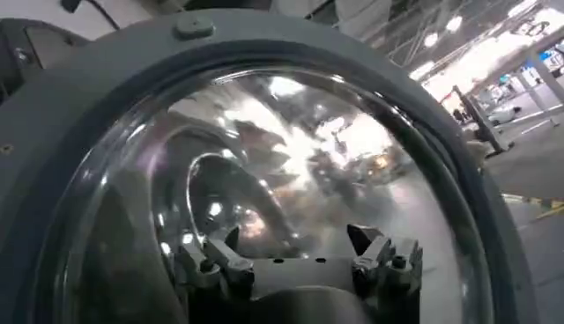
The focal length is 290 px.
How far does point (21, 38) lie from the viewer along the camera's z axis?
42.9 centimetres

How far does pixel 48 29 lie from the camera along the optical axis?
0.47m

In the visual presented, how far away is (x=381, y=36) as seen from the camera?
6.96 metres

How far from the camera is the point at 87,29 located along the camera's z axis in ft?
6.98

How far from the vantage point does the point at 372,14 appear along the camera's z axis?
569.8 cm

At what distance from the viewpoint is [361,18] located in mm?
5737

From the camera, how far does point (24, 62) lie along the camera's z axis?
1.360ft

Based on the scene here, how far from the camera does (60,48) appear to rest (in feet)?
1.51
